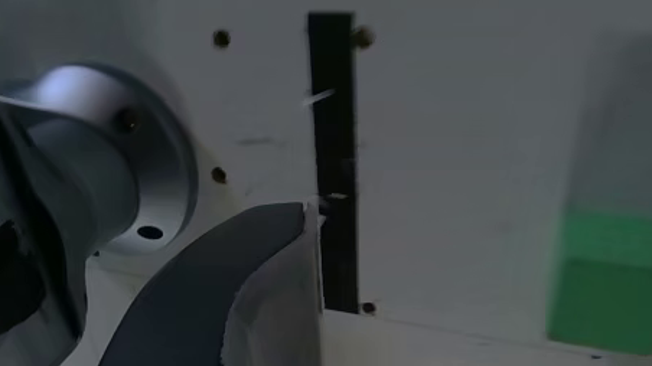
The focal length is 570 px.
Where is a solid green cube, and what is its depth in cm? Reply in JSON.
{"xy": [620, 265], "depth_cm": 20.1}
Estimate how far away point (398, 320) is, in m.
0.296
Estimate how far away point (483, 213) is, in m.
0.250
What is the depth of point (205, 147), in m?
0.281
